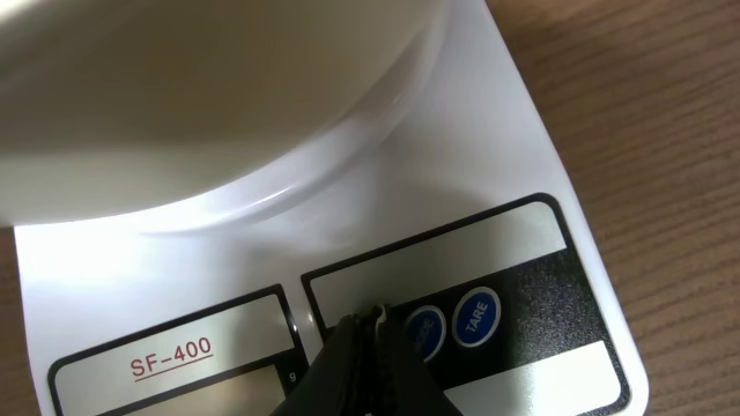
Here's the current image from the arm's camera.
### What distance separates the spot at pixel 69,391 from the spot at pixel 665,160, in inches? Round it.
7 inches.

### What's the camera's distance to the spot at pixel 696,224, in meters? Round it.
0.11 meters.

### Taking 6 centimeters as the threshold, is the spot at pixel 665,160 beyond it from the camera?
Yes.

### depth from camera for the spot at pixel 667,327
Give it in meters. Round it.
0.10 meters.

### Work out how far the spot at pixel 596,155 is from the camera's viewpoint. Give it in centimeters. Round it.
11 centimeters.

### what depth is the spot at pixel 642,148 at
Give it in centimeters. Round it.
11 centimeters.

